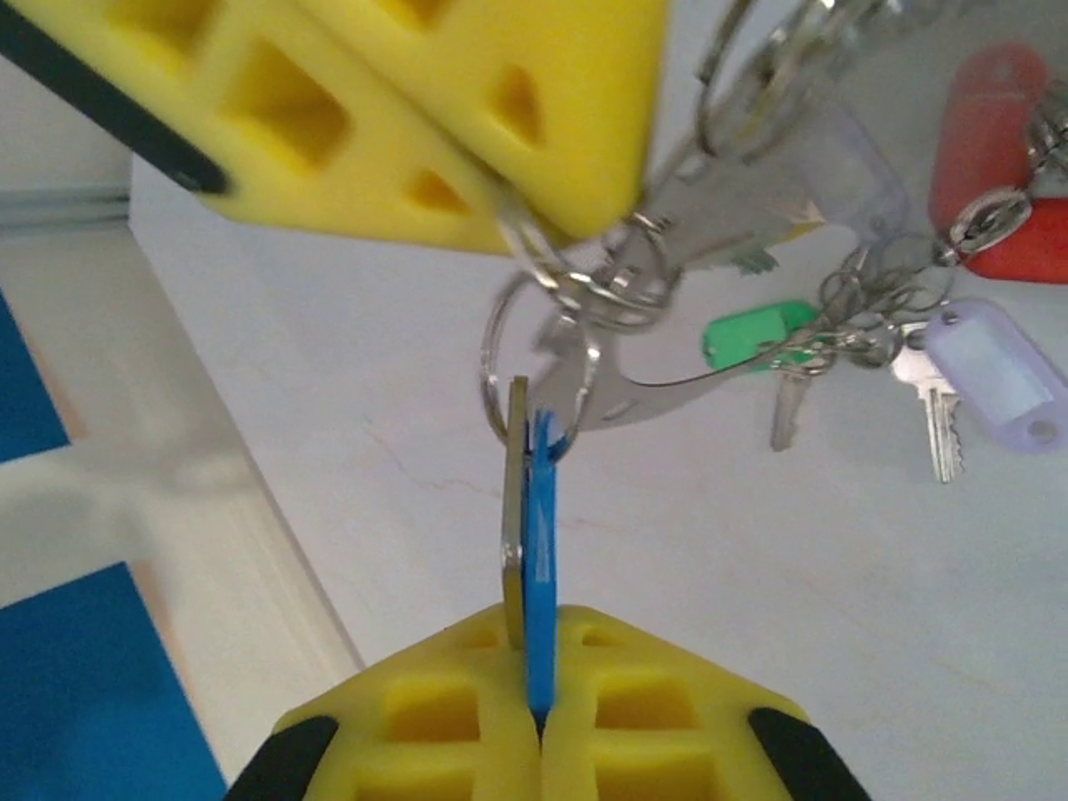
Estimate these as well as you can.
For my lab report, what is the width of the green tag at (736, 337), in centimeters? To grasp the green tag at (736, 337), the gripper must open about 1.5 centimeters.
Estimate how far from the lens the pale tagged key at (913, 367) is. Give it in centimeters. The estimated depth of the pale tagged key at (913, 367) from the camera is 20.5 centimeters.
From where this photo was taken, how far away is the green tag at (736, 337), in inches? From where the picture was taken, the green tag at (736, 337) is about 9.5 inches away.
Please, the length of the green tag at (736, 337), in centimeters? The longest visible dimension of the green tag at (736, 337) is 4.4 centimeters.
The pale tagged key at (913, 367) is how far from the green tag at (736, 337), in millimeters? Taking depth into account, the green tag at (736, 337) and the pale tagged key at (913, 367) are 59 millimeters apart.
